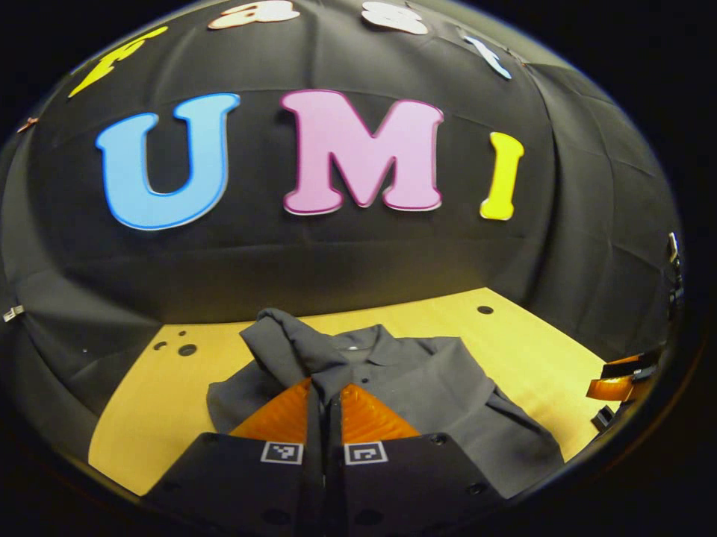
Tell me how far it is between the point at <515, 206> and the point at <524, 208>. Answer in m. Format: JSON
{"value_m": 0.058}
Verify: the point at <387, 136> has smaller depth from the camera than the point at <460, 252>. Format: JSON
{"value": true}
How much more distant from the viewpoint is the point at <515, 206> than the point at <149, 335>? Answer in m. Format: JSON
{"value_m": 0.132}
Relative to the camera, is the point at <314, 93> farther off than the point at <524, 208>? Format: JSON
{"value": false}
